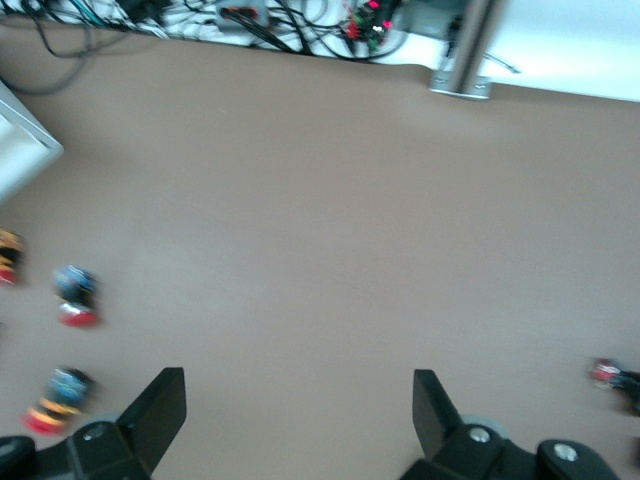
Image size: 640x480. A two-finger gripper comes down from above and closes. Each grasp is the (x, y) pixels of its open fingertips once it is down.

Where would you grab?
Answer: [[50, 394], [86, 411]]

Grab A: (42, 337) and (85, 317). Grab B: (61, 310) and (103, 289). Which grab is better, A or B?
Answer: B

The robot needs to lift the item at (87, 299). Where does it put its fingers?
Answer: [[63, 303], [98, 292]]

